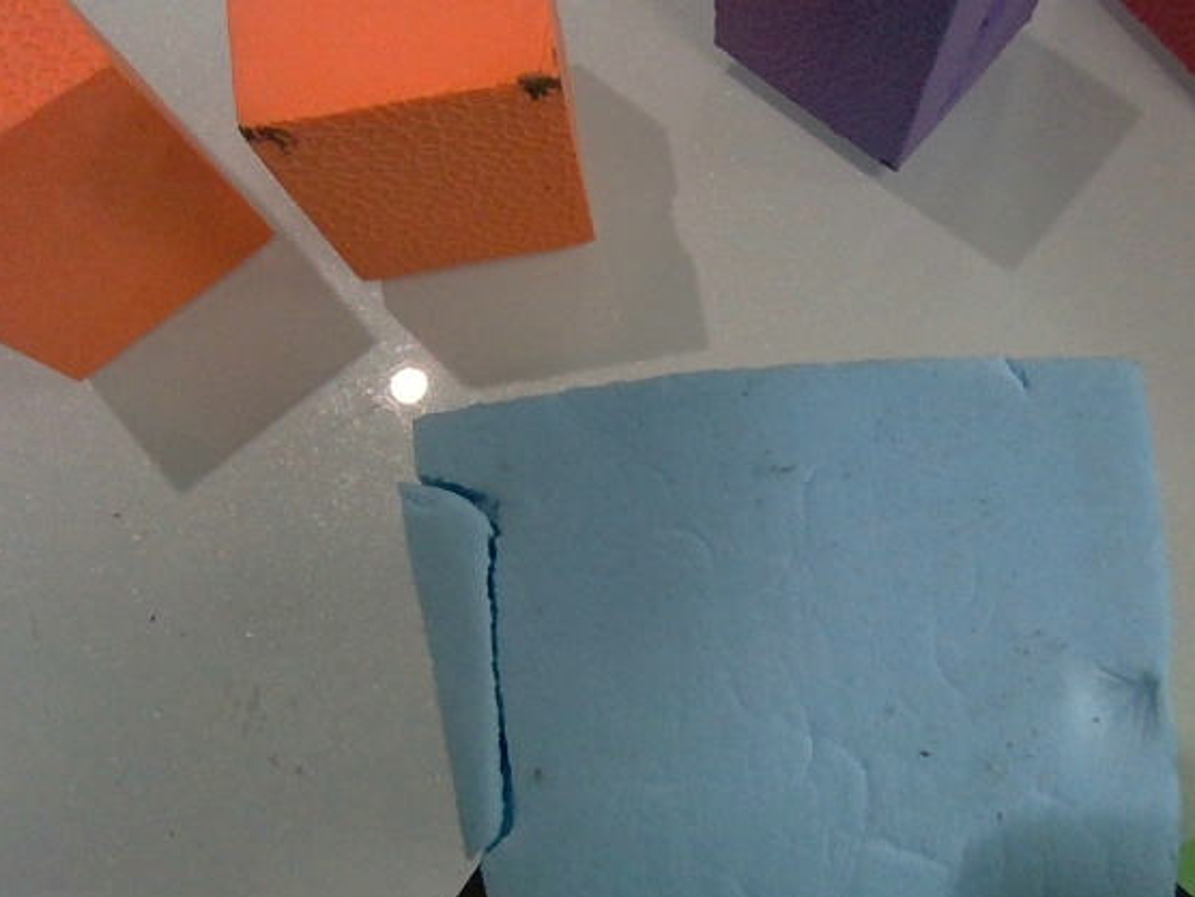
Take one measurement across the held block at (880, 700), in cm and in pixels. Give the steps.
Real size ≈ 5.5 cm
Opposite edges: (443, 725), (1168, 685)
Size in pixels = sqrt((1168 - 443)^2 + (725 - 685)^2) = 726 px
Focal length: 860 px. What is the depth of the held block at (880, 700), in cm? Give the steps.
Depth = focal length * real size / size in pixels = 860 * 5.5 / 726 = 6.5 cm
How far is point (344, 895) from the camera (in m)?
0.192
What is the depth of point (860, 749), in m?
0.062
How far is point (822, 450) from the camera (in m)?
0.064
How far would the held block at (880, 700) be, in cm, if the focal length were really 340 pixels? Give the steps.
Depth = focal length * real size / size in pixels = 340 * 5.5 / 726 = 2.6 cm
